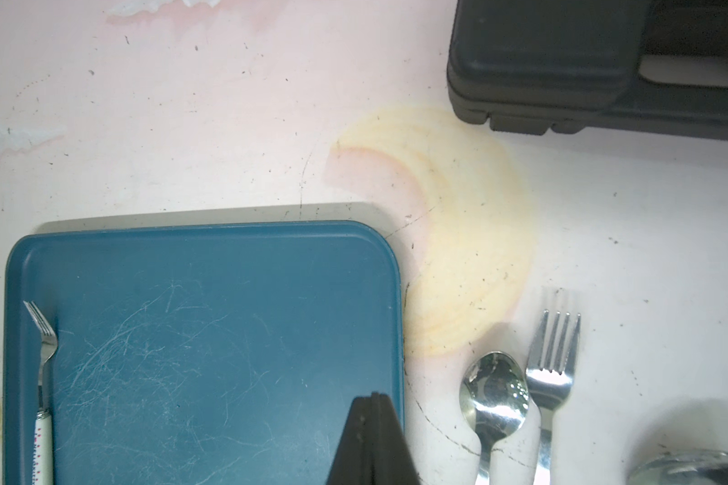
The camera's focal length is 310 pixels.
how much sideways and how much vertical for the gripper to target the black case at (551,36)
Measure in metres. Use a full sentence.
You point straight at the black case at (551,36) after moving 0.071 meters to the right and 0.101 meters up.
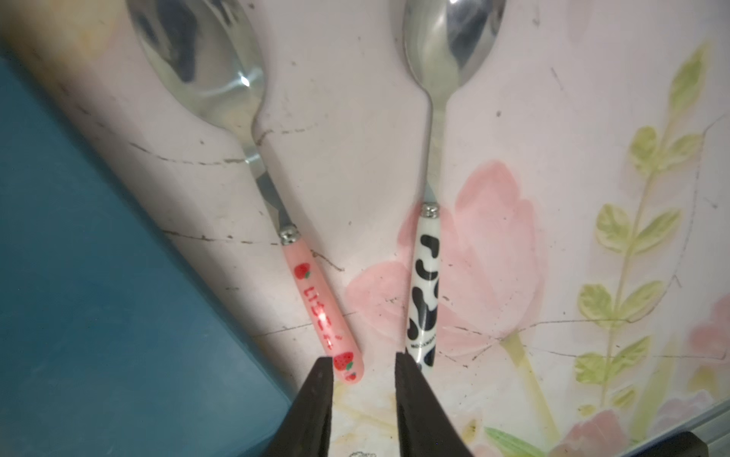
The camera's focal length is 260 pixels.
how much sideways and how much vertical for the gripper to target the blue tray at (133,372)
Measure in metres. Use a full sentence.
You point straight at the blue tray at (133,372) after moving 0.112 meters to the left and 0.028 meters down.
